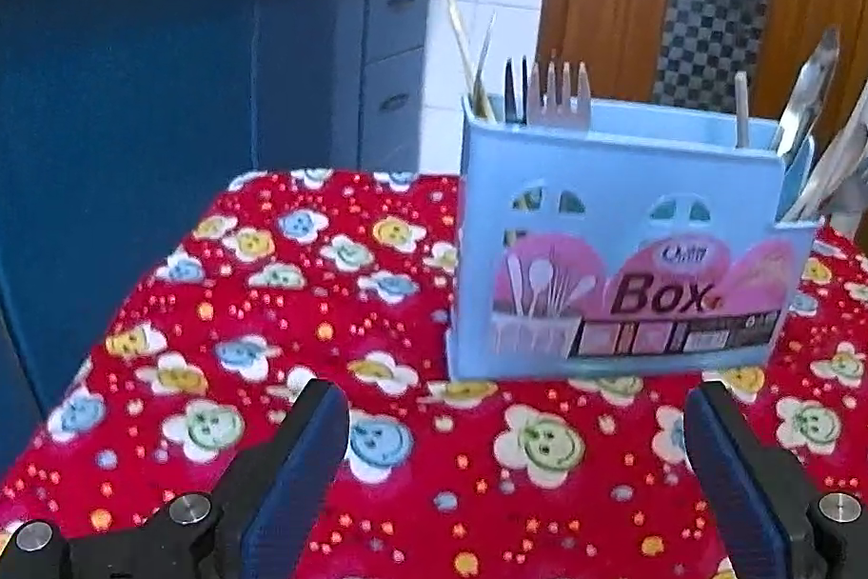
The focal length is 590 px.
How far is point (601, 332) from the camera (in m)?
0.28
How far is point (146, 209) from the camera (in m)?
0.59
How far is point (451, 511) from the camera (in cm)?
21.7
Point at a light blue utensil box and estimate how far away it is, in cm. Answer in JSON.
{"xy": [625, 246], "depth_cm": 26.1}
